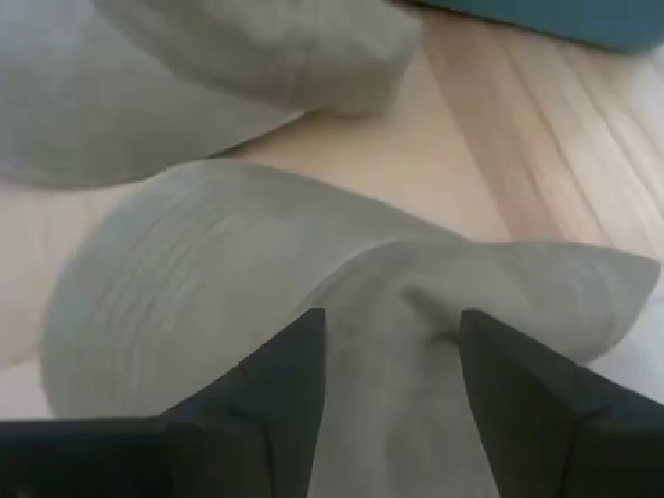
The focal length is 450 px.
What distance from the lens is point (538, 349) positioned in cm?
8.0

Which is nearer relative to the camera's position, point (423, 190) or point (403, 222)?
point (403, 222)

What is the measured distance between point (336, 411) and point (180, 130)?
0.13 m

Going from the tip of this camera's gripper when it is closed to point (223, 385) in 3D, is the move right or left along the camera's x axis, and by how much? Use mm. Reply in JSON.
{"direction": "left", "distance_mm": 33}

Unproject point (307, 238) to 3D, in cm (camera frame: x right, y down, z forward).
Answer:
(-0.8, -0.4, 15.6)

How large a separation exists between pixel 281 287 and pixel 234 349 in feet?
0.08

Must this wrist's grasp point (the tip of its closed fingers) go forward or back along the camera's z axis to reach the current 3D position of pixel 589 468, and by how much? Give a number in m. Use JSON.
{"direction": "back", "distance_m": 0.051}

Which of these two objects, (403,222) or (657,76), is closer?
(403,222)

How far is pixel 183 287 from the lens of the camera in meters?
0.14

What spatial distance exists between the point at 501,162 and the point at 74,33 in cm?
19.6

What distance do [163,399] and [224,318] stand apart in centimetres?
2.9

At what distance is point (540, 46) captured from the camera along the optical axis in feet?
0.85

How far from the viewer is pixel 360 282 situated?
5.59 inches

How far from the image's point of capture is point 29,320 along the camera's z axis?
17.8cm

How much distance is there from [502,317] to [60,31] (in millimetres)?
188

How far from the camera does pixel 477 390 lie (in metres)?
0.09

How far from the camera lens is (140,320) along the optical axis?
13.9 cm

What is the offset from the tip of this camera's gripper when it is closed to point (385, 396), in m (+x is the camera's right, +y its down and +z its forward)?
(-0.001, 0.025, 0.026)

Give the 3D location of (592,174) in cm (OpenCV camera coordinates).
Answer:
(14.1, -4.0, 23.3)

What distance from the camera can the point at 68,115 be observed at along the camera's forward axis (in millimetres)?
180

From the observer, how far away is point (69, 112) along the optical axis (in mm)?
179

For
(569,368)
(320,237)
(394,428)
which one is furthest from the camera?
(320,237)

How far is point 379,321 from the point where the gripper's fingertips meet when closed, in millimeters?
28

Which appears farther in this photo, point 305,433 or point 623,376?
point 623,376

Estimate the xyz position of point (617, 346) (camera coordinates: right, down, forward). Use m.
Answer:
(0.135, 0.046, 0.201)

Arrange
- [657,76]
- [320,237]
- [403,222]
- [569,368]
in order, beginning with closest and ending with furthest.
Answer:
[569,368] < [320,237] < [403,222] < [657,76]

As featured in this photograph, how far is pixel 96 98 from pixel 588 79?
25.8cm
